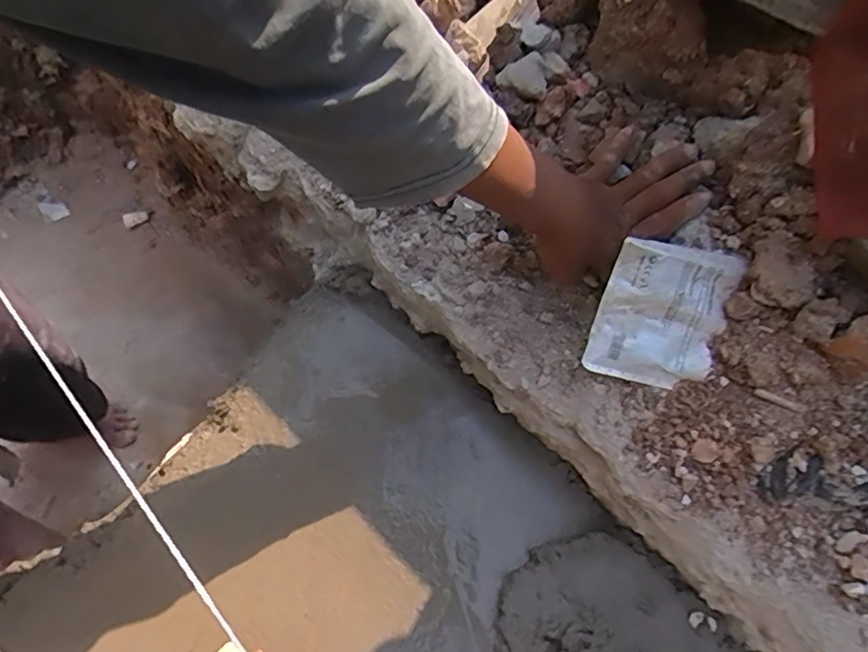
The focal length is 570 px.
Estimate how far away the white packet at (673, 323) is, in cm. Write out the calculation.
Endpoints: (687, 246), (638, 383)
Physical size ~ 11.5 cm
Size in pixels = sqrt((687 - 638)**2 + (383 - 246)**2) = 145 px
Depth = focal length * physical size / size in pixels = 570 * 11.5 / 145 = 45.2 cm
